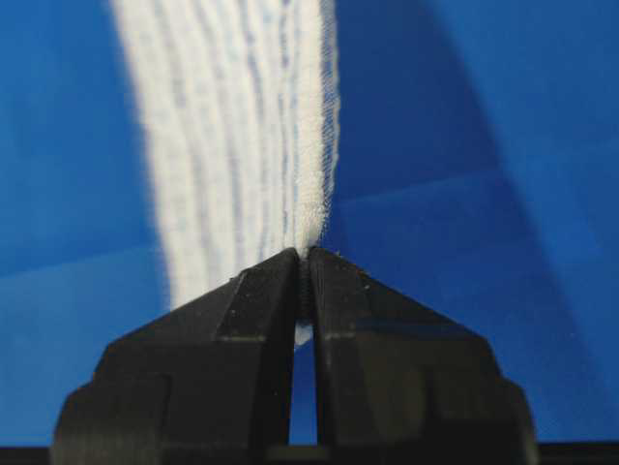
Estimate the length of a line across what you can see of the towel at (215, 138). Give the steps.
Real span ≈ 9.7 cm
Endpoints: (146, 153), (336, 114)
Apparent span = √((336 - 146)² + (153 - 114)²) = 194 px
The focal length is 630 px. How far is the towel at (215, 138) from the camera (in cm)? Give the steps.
Distance from the camera = focal length × real span / apparent span = 630 × 9.7 / 194 = 31.5 cm
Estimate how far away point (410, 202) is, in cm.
29.0
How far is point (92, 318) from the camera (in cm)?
28.6
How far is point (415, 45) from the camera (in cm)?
32.3
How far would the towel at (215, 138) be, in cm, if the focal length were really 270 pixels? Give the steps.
Distance from the camera = focal length × real span / apparent span = 270 × 9.7 / 194 = 13.5 cm
